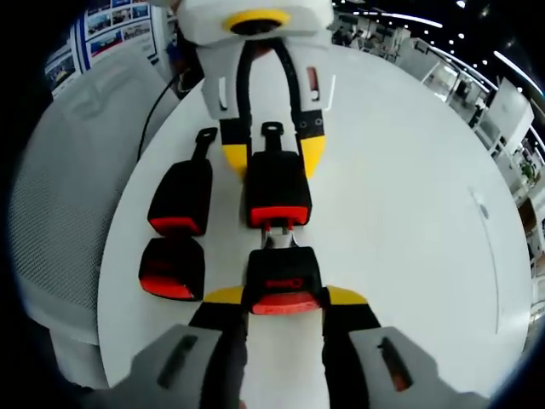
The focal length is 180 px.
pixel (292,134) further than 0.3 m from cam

No.

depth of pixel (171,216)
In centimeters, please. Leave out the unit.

12.4

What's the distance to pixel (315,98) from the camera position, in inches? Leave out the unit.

4.6

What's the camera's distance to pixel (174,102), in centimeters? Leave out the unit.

28.3

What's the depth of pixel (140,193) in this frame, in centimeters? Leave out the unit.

17.0

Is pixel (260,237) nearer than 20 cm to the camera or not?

Yes.

